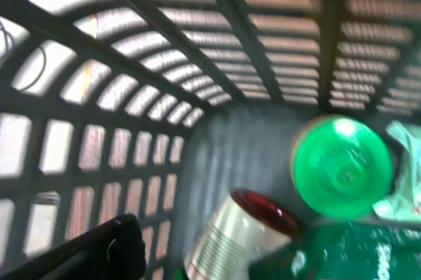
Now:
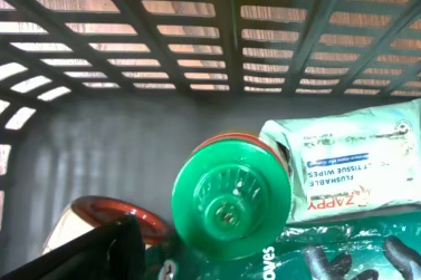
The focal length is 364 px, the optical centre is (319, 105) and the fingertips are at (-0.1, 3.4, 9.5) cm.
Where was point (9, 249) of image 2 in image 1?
[175, 222]
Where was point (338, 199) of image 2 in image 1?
out of view
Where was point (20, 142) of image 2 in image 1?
[190, 137]
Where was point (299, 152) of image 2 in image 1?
[418, 157]
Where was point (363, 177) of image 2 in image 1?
out of view
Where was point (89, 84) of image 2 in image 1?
[247, 92]
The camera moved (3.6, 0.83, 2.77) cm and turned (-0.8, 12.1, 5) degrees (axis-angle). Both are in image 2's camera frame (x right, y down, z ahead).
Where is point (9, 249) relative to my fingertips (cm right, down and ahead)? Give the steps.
In image 1: (175, 222)
Lens distortion: small
Corrected for the turn = (175, 222) rotated by (0.8, -12.1, -5) degrees = (90, 246)
Parallax in x = 90 − 9 = 81 px
Pixels from centre = 90 − 319 = -229 px
Depth = (focal length × move right − pixels from centre × move ahead) / parallax = (364 × 3.6 − (-229) × 2.77) / 81 = (1310.4 − (-634.33)) / 81 = 1944.73 / 81 = 24.0 cm
Right of the camera ≈ -20.7 cm
Down from the camera ≈ 9.6 cm
Offset = (right, down, depth) − fingertips = (-20.7, 9.6, 24.0) − (-0.1, 3.4, 9.5) = (-20.6, 6.2, 14.5) cm
Would closing now pinch that exact spot? no
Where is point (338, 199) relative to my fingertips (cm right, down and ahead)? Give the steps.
In image 1: out of view, so can't triangulate
Depth by eye ≈ 24.9 cm
Right of the camera = (x − centre x) × depth / focal length = (338 − 319) × 24.9 / 364 = 1.3 cm
Down from the camera = (y − centre y) × depth / focal length = (199 − 105) × 24.9 / 364 = 6.4 cm
Offset = (right, down, depth) − fingertips = (1.3, 6.4, 24.9) − (-0.1, 3.4, 9.5) = (1.4, 3.0, 15.4) cm
Would closing now pinch that exact spot? no
